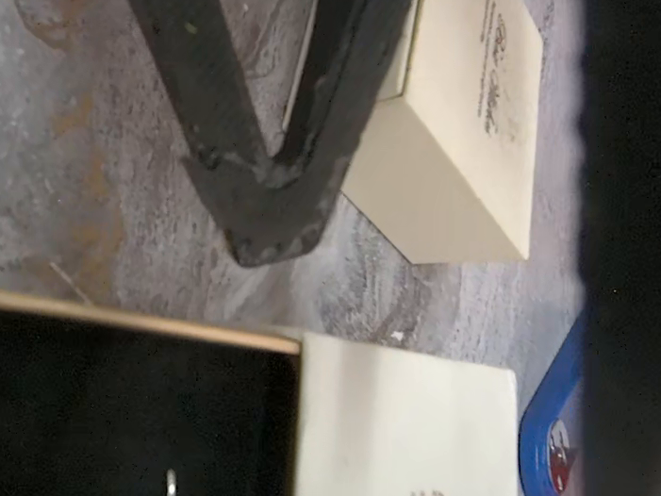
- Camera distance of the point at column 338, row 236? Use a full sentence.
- The distance between the lens and the point at column 338, row 236 is 188 millimeters.
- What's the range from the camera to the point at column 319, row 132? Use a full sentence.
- The camera sees the point at column 319, row 132 at a depth of 94 millimeters.
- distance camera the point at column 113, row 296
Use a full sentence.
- From the lens, the point at column 113, row 296 is about 118 millimeters away.
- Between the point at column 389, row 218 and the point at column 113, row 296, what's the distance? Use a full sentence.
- A straight line from the point at column 389, row 218 to the point at column 113, row 296 would be 99 millimeters long.
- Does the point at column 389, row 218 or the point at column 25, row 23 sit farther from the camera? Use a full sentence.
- Between the point at column 389, row 218 and the point at column 25, row 23, the greater distance from the camera belongs to the point at column 389, row 218.
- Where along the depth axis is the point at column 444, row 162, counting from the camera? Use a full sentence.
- From the viewpoint of this photo, the point at column 444, row 162 is 167 millimeters away.
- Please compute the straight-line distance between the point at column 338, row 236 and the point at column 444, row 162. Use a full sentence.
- The Euclidean distance from the point at column 338, row 236 to the point at column 444, row 162 measures 37 millimeters.
